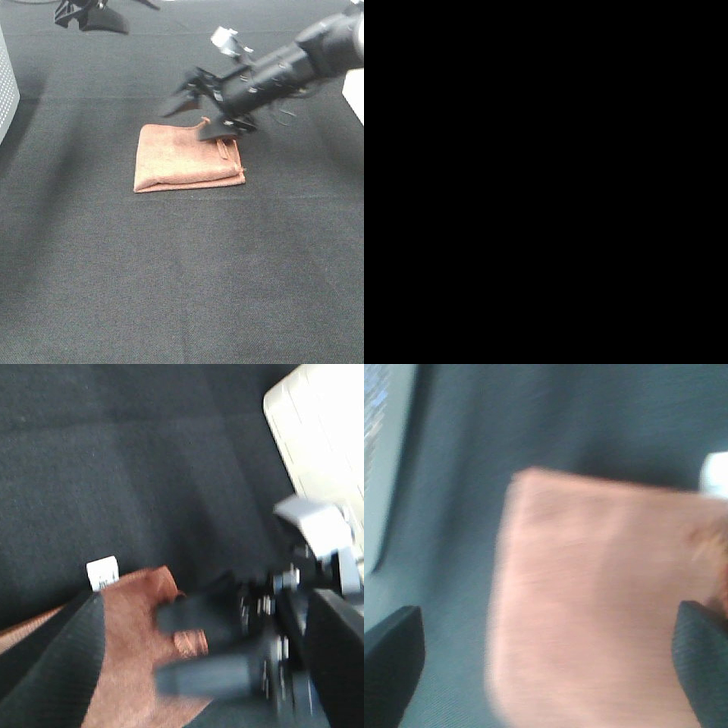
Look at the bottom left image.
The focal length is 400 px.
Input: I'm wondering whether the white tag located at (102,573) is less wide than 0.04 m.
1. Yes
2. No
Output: 1.
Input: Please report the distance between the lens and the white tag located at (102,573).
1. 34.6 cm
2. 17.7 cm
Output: 1.
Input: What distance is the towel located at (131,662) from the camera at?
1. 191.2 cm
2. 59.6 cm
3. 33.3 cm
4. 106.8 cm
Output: 3.
